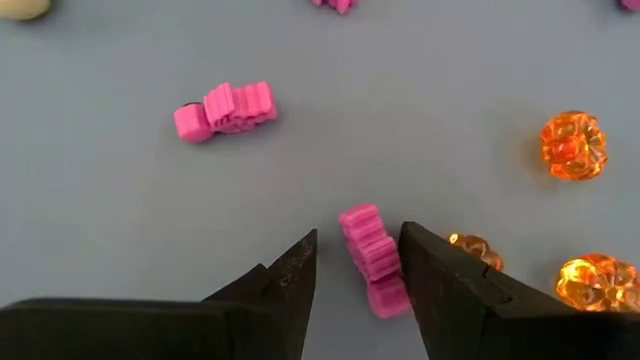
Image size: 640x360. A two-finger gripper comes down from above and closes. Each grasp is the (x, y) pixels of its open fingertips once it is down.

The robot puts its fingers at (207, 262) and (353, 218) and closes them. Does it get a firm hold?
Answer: No

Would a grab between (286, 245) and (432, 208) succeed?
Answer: Yes

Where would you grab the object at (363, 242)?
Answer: [[321, 278], [421, 241]]

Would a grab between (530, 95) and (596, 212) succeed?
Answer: Yes

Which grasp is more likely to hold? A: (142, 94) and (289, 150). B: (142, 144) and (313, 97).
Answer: B

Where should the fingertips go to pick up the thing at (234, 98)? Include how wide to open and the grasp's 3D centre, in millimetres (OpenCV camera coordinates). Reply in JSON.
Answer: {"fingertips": [[221, 75], [236, 163]], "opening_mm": 33, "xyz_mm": [-33, -23, 113]}

